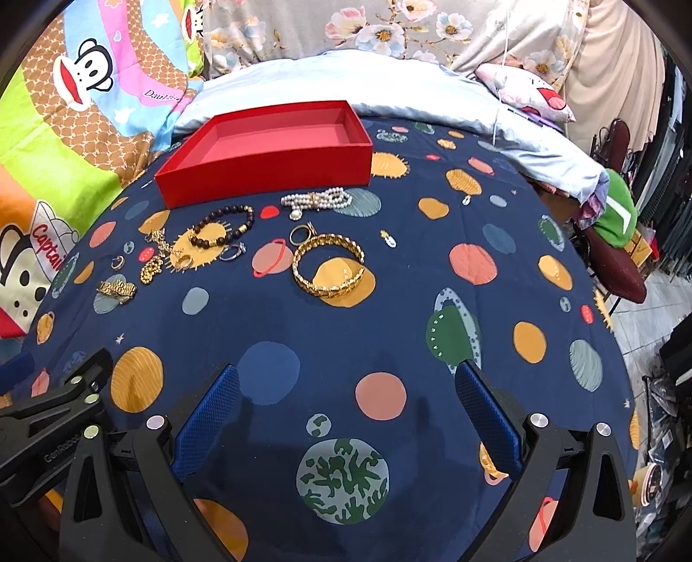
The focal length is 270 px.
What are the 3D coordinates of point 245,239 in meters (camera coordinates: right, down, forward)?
(-0.094, -0.047, 0.231)

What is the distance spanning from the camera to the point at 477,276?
0.21m

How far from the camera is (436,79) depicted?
2.593 ft

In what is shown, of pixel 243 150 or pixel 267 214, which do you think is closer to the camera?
pixel 267 214

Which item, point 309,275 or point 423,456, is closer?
point 423,456

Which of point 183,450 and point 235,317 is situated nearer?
point 183,450

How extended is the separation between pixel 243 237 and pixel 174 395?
0.15 metres

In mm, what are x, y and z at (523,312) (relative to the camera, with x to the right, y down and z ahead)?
(146, 18, 188)

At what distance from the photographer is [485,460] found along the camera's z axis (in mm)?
124

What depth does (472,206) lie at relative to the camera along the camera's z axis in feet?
0.90

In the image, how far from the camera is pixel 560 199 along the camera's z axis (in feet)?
1.70

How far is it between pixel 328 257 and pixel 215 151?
0.31m

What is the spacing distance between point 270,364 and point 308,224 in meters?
0.13

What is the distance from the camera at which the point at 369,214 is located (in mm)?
254

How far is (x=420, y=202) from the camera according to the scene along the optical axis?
0.27m

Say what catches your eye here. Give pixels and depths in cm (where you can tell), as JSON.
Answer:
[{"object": "pale blue pillow", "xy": [346, 82], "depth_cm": 56.8}, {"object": "flowery curtain", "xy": [432, 30]}, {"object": "dark bead bracelet", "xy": [222, 227]}, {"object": "gold ring", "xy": [301, 233]}, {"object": "big gold bangle", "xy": [328, 265]}, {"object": "dark blue planet sheet", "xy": [302, 328], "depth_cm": 17.8}]

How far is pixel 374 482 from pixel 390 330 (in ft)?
0.33

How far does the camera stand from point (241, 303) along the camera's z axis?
0.19 m
